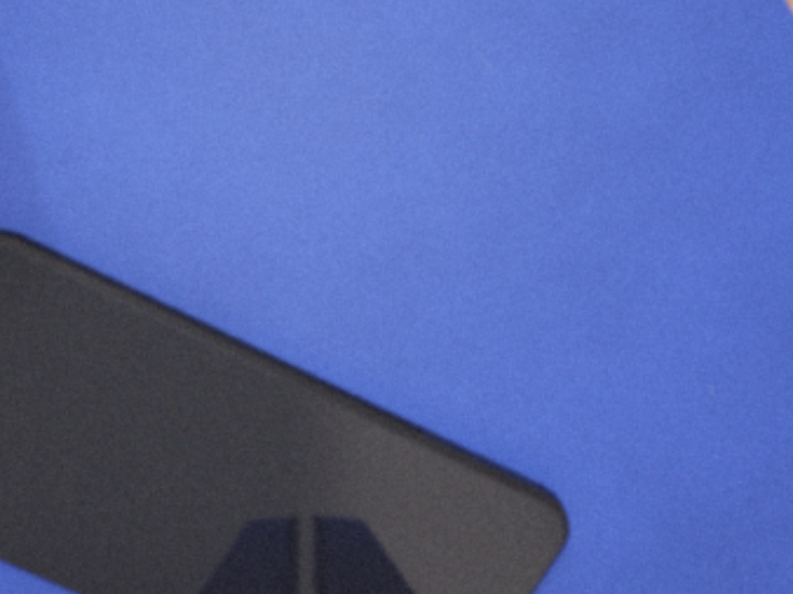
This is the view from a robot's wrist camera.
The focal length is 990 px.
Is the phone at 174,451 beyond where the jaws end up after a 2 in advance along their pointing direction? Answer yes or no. yes
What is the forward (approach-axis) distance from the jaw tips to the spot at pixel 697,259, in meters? It's 0.090 m.
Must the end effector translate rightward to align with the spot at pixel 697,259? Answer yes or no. yes
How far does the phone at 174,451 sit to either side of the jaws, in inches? 1.2 in left, approximately.
